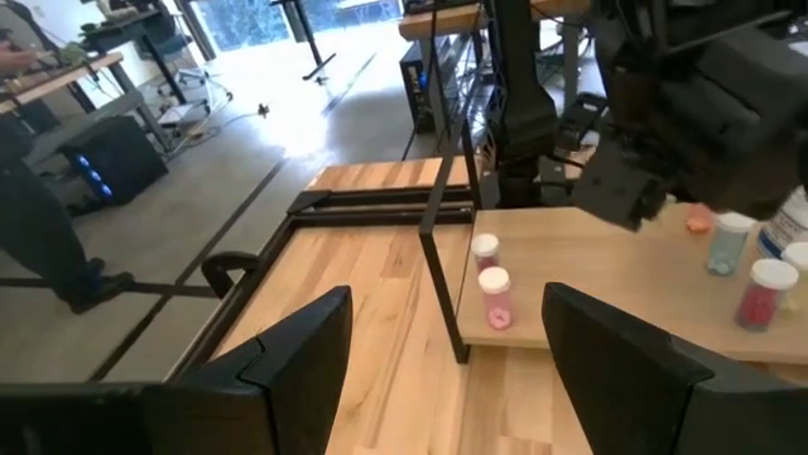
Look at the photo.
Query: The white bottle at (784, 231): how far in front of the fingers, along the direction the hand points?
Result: 9.2 inches
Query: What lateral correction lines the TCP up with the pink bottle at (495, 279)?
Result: 2.6 inches to the right
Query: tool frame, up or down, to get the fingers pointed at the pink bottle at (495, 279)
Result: down
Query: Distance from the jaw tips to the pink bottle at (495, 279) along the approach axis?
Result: 8.9 inches
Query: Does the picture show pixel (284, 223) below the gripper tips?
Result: no
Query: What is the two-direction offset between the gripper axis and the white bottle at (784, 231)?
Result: 12.4 inches to the right, 2.5 inches down
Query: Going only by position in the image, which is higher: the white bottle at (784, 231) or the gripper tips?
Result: the white bottle at (784, 231)
